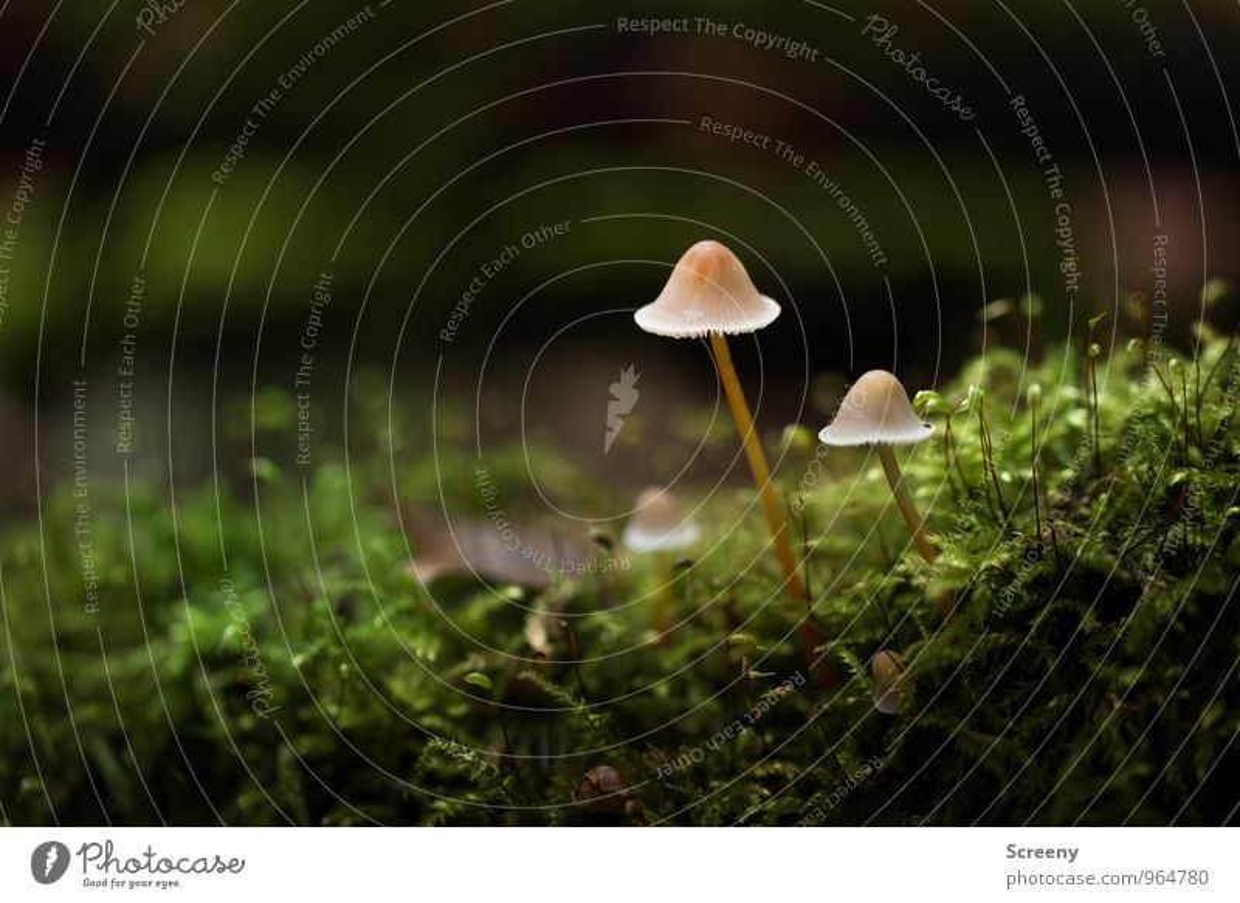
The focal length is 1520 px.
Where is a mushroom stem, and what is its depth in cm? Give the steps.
Pixel: (757, 463)
Endpoints: (716, 333), (800, 600)
Size in pixels = √((800 - 716)² + (600 - 333)²) = 280 px
Actual size ≈ 3.2 cm
Distance = focal length × actual size / size in pixels = 1520 × 3.2 / 280 = 17.4 cm
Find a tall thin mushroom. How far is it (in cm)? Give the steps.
Pixel: (721, 316)
Endpoints: (690, 248), (811, 648)
Size in pixels = √((811 - 690)² + (648 - 248)²) = 418 px
Actual size ≈ 4.8 cm
Distance = focal length × actual size / size in pixels = 1520 × 4.8 / 418 = 17.5 cm
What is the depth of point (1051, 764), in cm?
15.7
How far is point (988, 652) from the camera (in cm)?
16.2
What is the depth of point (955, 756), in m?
0.160
